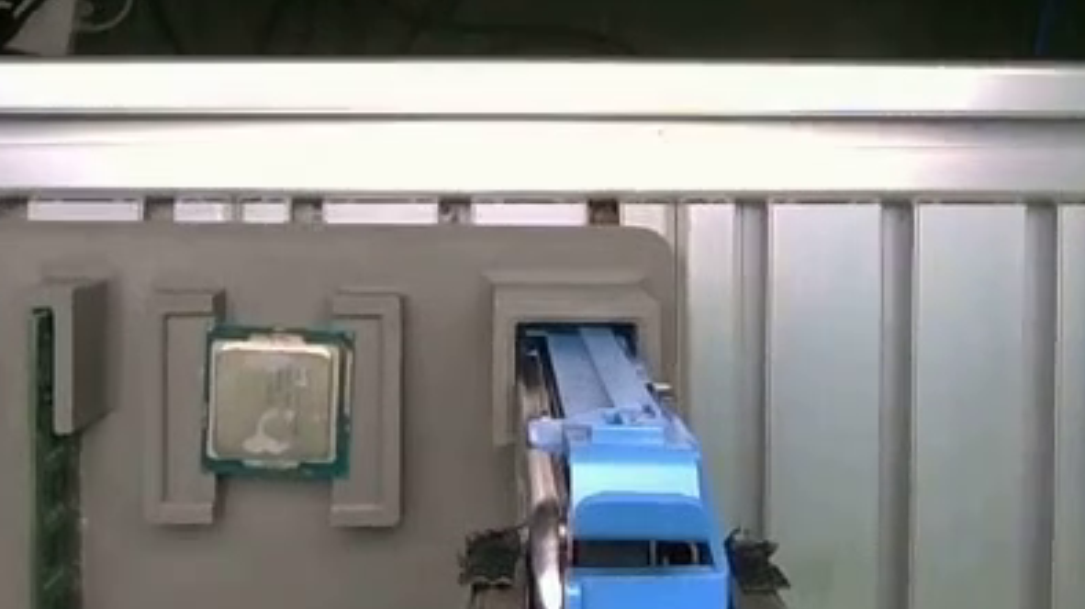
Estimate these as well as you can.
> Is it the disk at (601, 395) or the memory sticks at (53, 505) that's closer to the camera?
the disk
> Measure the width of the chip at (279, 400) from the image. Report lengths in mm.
approximately 36 millimetres
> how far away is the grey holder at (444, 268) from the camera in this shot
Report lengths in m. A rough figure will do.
approximately 0.28 metres
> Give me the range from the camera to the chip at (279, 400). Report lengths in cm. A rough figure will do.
approximately 27 centimetres
